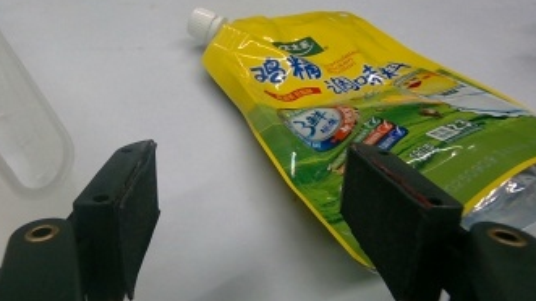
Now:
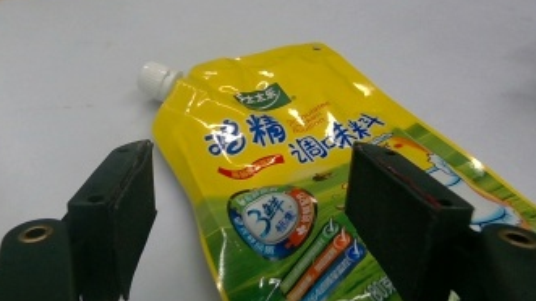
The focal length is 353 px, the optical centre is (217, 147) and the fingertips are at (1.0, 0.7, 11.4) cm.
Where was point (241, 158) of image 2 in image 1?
[283, 87]
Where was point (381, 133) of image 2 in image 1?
[408, 72]
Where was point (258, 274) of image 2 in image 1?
[309, 157]
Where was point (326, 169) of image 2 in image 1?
[360, 95]
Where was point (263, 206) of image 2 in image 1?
[306, 118]
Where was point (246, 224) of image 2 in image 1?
[294, 127]
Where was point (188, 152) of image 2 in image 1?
[238, 75]
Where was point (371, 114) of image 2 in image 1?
[398, 61]
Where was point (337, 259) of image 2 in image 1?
[383, 138]
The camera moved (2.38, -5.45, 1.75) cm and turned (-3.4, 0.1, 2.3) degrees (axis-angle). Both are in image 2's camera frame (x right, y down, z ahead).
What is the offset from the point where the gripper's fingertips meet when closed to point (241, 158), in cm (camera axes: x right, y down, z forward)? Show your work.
In image 1: (283, 87)
Lens distortion: small
Corrected for the turn = (283, 87) rotated by (3.4, -0.1, -2.3) degrees = (280, 63)
Disparity in y = 63 − 158 = -95 px
Pixels from centre = 63 − 147 = -84 px
Depth = (focal length × move down − pixels from centre × move ahead) / disparity = (353 × (-5.45) − (-84) × 1.75) / (-95) = (-1923.85 − (-147)) / (-95) = -1776.85 / (-95) = 18.7 cm
Right of the camera = (x − centre x) × depth / focal length = (241 − 217) × 18.7 / 353 = 1.3 cm
Down from the camera = (y − centre y) × depth / focal length = (158 − 147) × 18.7 / 353 = 0.6 cm
Offset = (right, down, depth) − fingertips = (1.3, 0.6, 18.7) − (1.0, 0.7, 11.4) = (0.3, -0.1, 7.3) cm
Would closing now pinch that exact spot? no
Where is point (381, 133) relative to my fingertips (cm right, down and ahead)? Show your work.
In image 1: (408, 72)
Lens distortion: small
Corrected for the turn = (408, 72) rotated by (3.4, -0.1, -2.3) degrees = (406, 42)
Disparity in y = 42 − 133 = -91 px
Pixels from centre = 42 − 147 = -105 px
Depth = (focal length × move down − pixels from centre × move ahead) / disparity = (353 × (-5.45) − (-105) × 1.75) / (-91) = (-1923.85 − (-183.75)) / (-91) = -1740.1 / (-91) = 19.1 cm
Right of the camera = (x − centre x) × depth / focal length = (381 − 217) × 19.1 / 353 = 8.9 cm
Down from the camera = (y − centre y) × depth / focal length = (133 − 147) × 19.1 / 353 = -0.8 cm
Offset = (right, down, depth) − fingertips = (8.9, -0.8, 19.1) − (1.0, 0.7, 11.4) = (7.9, -1.5, 7.7) cm
Would closing now pinch that exact spot? no
